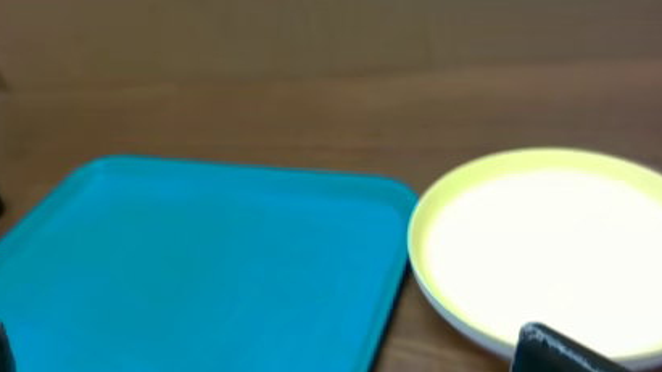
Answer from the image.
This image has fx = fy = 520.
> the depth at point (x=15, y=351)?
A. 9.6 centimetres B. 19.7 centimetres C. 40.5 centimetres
C
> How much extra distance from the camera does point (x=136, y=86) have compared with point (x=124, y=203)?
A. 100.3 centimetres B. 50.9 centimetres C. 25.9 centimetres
C
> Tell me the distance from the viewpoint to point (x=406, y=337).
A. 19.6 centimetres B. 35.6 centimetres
B
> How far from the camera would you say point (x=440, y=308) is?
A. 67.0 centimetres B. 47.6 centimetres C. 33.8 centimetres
C
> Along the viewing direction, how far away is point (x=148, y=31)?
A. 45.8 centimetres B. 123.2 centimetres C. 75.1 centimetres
C
